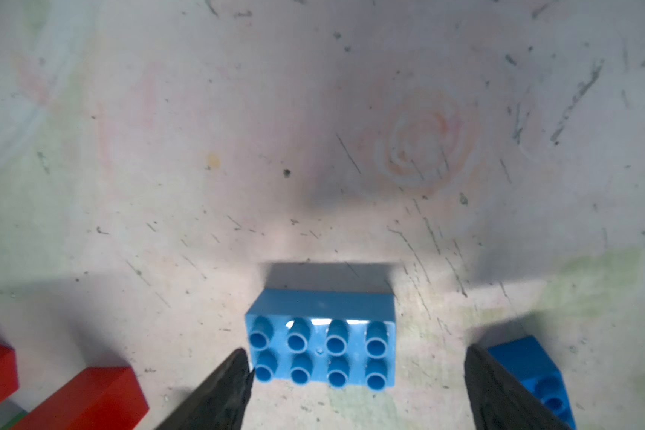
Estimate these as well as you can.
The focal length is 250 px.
(1) Across and up/down, how far is the dark blue brick at (534, 366) from where the TCP is pointing (millimetres)?
Solution: right: 76 mm; down: 13 mm
(2) Which direction along each gripper axis, and how far, to get the fingertips on the light blue brick at (321, 318) (millimetres)?
Solution: left: 13 mm; up: 5 mm; forward: 12 mm
